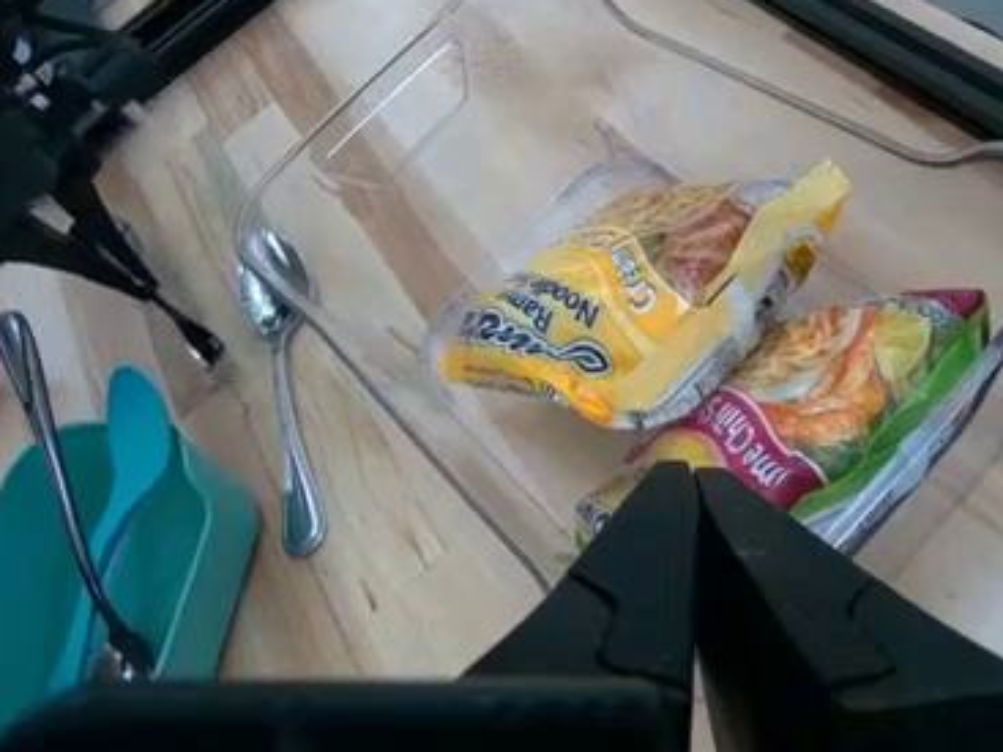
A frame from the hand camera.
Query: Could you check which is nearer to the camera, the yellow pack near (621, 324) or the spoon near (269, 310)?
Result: yellow pack
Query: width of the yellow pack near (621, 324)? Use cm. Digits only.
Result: 11.5
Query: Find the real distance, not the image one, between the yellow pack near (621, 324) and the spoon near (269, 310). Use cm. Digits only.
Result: 24.8
